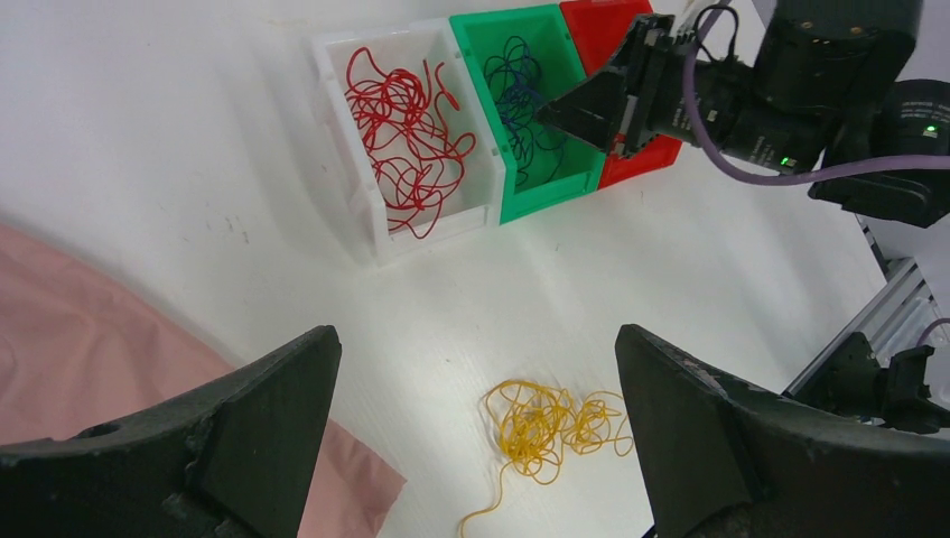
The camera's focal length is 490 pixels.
Q: In a list sorted by decreasing x-coordinate, would an object exactly at the image centre come after or before the pink cloth near [100, 359]?
A: before
Q: For someone looking through this camera's viewfinder, is the pink cloth near [100, 359] on their right or left?
A: left
